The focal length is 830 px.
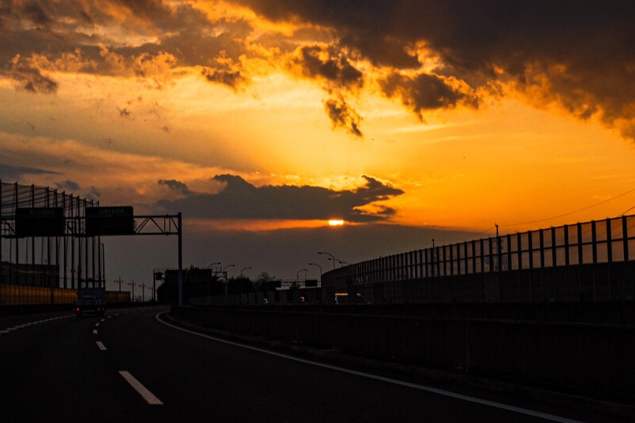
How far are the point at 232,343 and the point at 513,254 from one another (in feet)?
70.0

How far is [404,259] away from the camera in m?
57.6

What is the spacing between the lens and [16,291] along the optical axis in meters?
72.1

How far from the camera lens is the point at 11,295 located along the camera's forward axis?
7006 cm

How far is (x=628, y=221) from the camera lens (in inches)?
1228

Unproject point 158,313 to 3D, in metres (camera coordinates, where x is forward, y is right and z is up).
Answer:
(65.47, -12.48, -8.07)

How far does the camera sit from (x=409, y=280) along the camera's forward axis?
51035mm

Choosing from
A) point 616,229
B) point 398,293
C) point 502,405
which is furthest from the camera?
point 398,293

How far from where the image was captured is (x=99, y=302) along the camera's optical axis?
60616 mm

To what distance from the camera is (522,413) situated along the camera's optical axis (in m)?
8.92

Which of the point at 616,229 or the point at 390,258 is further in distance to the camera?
the point at 390,258

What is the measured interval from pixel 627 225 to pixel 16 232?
160ft

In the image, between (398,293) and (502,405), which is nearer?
(502,405)

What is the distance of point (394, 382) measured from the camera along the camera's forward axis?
1213 cm

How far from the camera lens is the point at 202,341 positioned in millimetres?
23172

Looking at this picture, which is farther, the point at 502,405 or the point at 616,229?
the point at 616,229

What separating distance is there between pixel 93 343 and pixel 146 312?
5408 centimetres

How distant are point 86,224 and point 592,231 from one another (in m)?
42.5

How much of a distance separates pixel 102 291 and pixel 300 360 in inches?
2074

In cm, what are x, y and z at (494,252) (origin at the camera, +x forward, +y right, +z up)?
(4234, 909, -211)

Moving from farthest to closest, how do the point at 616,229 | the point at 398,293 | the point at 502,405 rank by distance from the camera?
the point at 398,293 > the point at 616,229 > the point at 502,405

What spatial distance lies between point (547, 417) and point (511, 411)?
1.69 ft

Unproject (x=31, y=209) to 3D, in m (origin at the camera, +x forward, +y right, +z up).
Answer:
(64.77, -22.20, 0.19)
